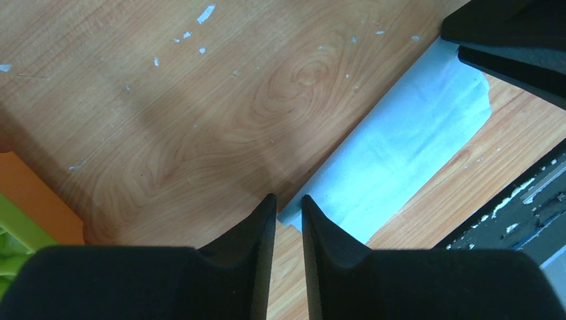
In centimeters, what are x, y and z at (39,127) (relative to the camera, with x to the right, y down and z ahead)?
(-9.3, -1.3, 10.6)

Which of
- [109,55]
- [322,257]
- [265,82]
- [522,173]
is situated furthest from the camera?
[522,173]

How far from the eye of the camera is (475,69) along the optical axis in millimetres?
158

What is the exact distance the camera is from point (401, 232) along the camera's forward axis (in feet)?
0.647

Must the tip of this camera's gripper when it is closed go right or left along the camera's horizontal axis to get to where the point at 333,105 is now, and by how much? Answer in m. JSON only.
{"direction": "right", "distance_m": 0.023}

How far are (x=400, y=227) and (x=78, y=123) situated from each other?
188 mm

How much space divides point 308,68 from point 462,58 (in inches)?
3.23

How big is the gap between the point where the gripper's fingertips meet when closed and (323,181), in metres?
0.022

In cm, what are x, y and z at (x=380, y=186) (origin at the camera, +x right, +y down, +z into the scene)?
(5.4, 1.4, 17.0)

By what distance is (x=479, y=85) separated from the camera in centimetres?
16.4

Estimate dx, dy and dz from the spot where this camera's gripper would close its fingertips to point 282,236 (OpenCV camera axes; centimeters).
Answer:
(-0.2, 2.3, 1.5)

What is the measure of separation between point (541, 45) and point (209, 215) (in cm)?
14.6

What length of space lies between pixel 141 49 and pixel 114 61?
0.42 inches

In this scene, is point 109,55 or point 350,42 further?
point 350,42

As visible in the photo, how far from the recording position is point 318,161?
0.152 meters

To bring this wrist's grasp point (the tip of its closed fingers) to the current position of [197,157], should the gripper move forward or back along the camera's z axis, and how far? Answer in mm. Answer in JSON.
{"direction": "back", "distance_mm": 19}

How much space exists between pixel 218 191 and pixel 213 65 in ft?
0.191

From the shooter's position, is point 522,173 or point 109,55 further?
point 522,173

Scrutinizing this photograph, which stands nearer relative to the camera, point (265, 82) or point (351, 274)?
point (351, 274)

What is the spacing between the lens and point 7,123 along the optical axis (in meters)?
0.103

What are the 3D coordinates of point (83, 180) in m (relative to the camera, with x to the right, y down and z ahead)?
(-0.085, 0.007, 0.118)

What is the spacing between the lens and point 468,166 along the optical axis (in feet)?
0.632

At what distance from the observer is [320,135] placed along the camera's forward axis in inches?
5.77

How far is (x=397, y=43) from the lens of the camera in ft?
0.460

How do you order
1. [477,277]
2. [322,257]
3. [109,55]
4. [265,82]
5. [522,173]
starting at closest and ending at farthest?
1. [477,277]
2. [322,257]
3. [109,55]
4. [265,82]
5. [522,173]

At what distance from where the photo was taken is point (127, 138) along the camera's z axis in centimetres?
11.8
